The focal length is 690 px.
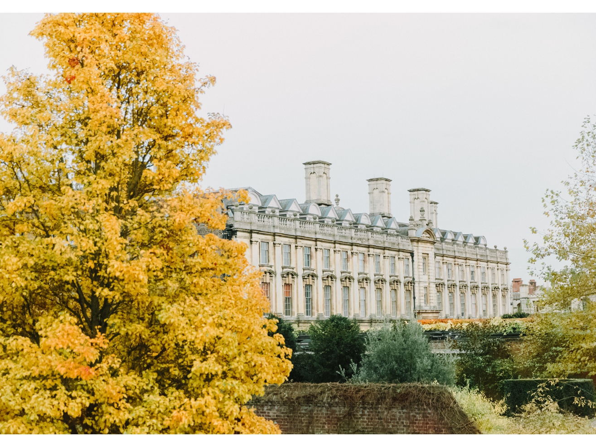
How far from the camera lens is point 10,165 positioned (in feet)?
37.8

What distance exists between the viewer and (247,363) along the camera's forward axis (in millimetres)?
11561

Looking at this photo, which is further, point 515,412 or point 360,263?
point 360,263

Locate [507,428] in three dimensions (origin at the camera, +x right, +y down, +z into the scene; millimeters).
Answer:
(5320, 5199, 17460)

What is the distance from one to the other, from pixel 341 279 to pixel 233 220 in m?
11.4

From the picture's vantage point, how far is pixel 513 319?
41153mm

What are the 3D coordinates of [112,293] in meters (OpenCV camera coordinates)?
(-2.92, 1.09, 10.88)

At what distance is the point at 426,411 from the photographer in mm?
16742

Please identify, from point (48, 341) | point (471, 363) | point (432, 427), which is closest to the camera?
point (48, 341)

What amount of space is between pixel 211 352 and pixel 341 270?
35.5 meters

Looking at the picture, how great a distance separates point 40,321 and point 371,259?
3943 cm

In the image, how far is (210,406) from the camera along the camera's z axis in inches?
420

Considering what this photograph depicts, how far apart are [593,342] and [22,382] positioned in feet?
45.5

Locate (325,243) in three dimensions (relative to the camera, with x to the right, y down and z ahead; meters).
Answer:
(1.78, 1.29, 45.05)

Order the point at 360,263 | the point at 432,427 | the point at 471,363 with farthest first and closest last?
the point at 360,263, the point at 471,363, the point at 432,427

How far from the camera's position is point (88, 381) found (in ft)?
35.2

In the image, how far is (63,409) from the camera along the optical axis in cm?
1035

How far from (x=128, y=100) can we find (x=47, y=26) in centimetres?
180

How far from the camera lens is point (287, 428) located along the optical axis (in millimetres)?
17924

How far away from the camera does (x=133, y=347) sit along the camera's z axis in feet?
38.8

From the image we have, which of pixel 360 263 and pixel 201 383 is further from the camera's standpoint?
pixel 360 263

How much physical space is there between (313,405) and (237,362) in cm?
724

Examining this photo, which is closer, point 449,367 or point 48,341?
point 48,341
